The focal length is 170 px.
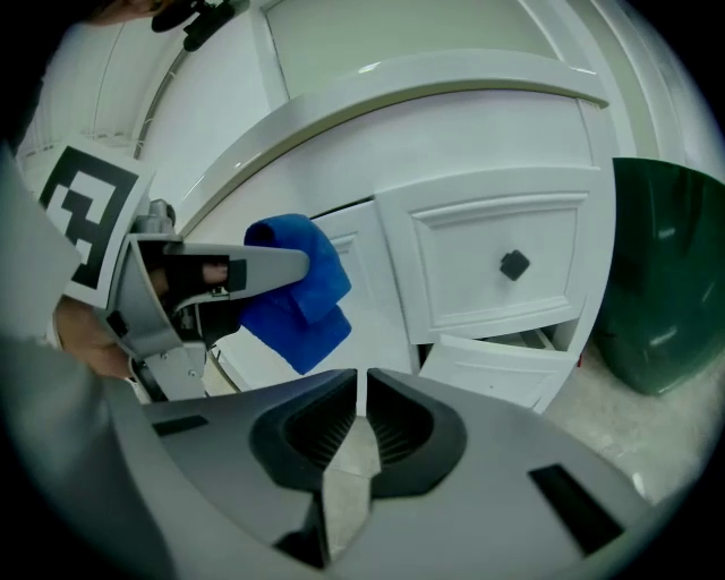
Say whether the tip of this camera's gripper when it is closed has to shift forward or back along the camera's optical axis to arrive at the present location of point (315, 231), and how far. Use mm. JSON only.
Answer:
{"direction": "forward", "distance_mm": 58}

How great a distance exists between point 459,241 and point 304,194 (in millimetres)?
198

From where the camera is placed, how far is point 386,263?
212 millimetres

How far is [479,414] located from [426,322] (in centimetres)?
18.7

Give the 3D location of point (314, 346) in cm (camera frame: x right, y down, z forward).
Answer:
(-4.8, 6.0, 16.2)

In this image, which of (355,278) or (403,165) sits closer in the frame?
(403,165)

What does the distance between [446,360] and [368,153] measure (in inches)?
11.38

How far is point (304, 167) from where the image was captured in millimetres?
182

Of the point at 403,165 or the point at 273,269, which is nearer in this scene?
the point at 273,269

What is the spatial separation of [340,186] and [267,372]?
531 millimetres

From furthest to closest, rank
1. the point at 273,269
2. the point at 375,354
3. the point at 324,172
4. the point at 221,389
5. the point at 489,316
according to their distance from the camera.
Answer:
the point at 221,389, the point at 375,354, the point at 489,316, the point at 324,172, the point at 273,269

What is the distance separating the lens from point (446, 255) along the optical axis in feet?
0.605

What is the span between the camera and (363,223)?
0.649 feet

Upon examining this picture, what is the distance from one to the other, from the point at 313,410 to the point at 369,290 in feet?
0.603

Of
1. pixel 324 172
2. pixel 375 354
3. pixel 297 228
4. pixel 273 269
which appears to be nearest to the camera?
pixel 273 269

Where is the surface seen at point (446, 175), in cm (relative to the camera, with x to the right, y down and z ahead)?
(8.4, -11.1, 14.3)

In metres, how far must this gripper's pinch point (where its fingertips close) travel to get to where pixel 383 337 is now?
0.169

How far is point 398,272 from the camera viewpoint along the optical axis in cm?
20.9

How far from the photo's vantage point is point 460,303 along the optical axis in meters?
0.209

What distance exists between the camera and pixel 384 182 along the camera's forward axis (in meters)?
0.171

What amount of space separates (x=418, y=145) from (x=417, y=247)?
0.112 m

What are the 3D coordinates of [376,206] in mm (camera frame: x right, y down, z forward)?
(16, -91, 185)

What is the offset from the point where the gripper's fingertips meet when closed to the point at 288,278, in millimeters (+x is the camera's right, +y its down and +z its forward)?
(-57, -60, 33)

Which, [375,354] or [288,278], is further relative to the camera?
[375,354]

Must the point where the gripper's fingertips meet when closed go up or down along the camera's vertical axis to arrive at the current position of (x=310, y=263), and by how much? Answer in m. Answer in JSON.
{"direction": "up", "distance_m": 0.075}

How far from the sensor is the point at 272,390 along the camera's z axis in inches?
2.70

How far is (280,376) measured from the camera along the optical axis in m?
0.436
